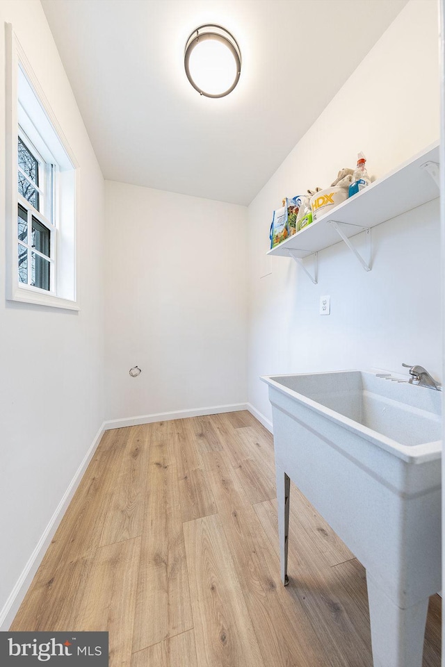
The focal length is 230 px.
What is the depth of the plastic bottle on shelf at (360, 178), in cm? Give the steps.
Edge pixels: (362, 155), (349, 197)
Real size ~ 20.3 cm
Size in pixels = sqrt((362 - 349)**2 + (197 - 155)**2) = 44 px
Depth = focal length * real size / size in pixels = 230 * 20.3 / 44 = 106.1 cm
